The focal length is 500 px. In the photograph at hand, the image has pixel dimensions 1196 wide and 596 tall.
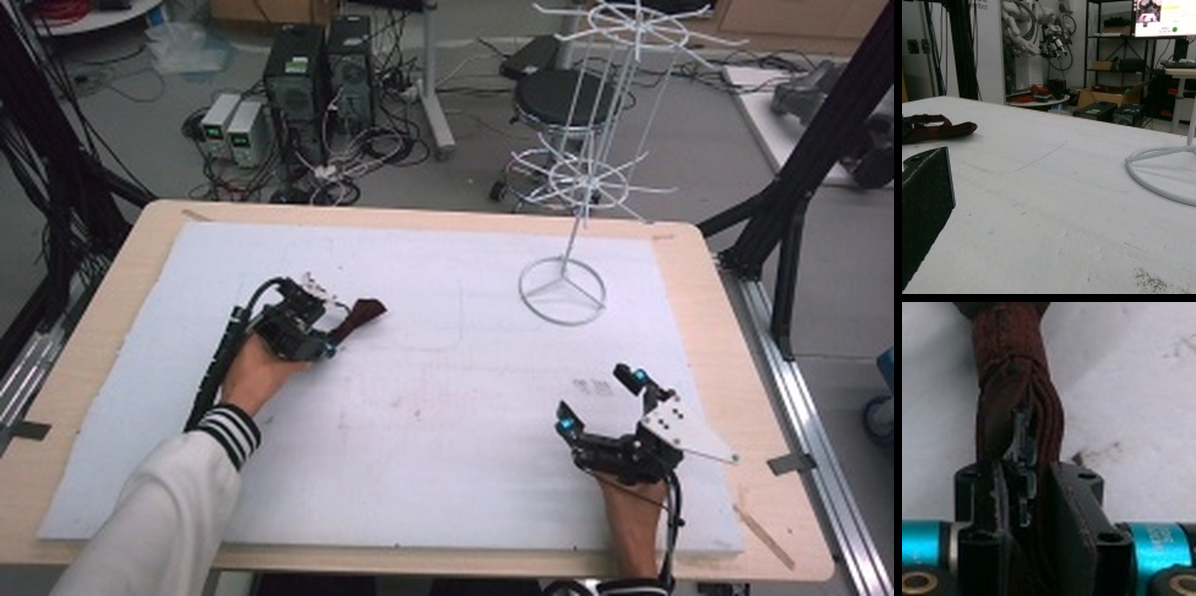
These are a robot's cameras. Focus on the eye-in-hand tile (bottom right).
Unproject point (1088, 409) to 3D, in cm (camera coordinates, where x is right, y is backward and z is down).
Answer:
(0.9, -13.1, -1.0)

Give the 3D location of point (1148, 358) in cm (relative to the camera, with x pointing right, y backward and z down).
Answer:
(2.5, -13.6, -2.3)

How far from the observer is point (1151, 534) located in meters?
0.078

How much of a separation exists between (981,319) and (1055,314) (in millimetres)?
42

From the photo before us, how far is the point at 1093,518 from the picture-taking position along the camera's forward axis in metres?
0.079

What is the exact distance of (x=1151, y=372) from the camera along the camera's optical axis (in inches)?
5.31

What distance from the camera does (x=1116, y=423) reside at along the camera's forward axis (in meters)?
0.130

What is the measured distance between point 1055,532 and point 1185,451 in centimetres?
5.3

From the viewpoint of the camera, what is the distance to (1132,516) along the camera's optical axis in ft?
0.407

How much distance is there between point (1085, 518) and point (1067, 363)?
65mm

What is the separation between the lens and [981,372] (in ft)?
0.318

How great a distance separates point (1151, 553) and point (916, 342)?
0.293ft

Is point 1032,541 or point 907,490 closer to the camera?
point 1032,541

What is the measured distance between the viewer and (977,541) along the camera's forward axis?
2.98 inches

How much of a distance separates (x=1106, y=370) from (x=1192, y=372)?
0.021 meters

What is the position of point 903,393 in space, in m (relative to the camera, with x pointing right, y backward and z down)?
(-0.039, -0.130, -0.015)

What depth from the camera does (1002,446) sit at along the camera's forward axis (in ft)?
0.311

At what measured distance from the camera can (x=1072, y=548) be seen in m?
0.081

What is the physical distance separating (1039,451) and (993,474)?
0.037 ft
